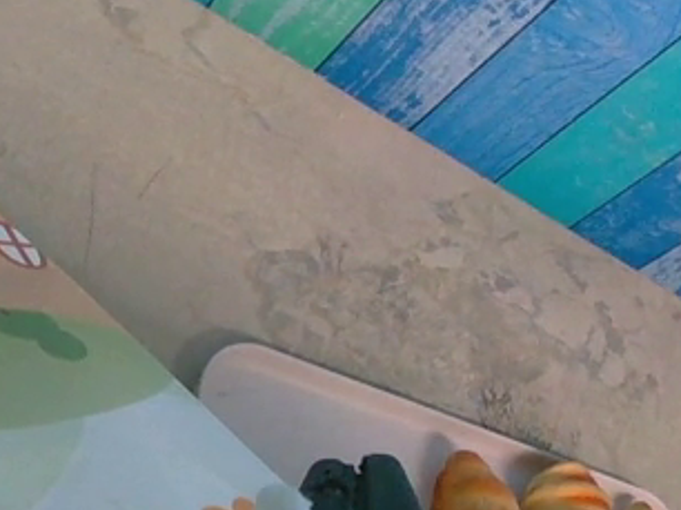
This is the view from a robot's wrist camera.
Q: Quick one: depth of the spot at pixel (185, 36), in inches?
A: 21.9
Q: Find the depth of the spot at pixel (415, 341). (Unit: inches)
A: 21.8
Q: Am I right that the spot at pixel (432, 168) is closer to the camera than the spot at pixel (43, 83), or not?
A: no
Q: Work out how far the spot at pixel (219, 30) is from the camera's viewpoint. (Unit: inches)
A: 22.9
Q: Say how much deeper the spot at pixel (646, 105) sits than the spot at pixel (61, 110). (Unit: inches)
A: 8.2
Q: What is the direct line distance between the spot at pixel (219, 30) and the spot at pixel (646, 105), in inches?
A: 13.2
